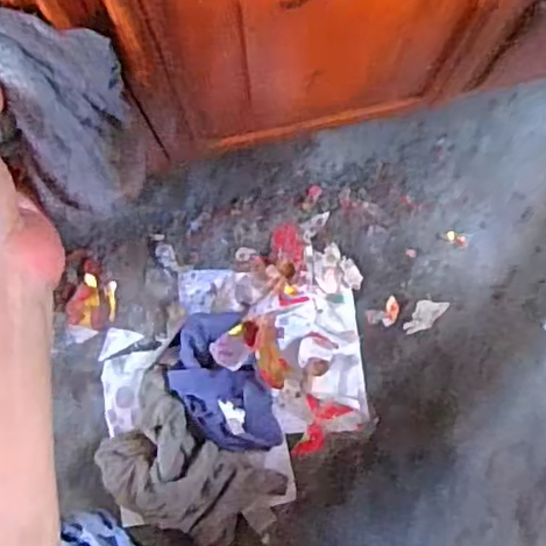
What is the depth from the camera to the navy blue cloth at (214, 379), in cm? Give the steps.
Opposite edges: (191, 315), (244, 451)
Physical size across the line of sight ≈ 17.4 cm
Size in pixels = sqrt((244 - 191)^2 + (451 - 315)^2) = 146 px
Focal length ≈ 710 px
Distance = focal length * physical size / size in pixels = 710 * 17.4 / 146 = 84.6 cm
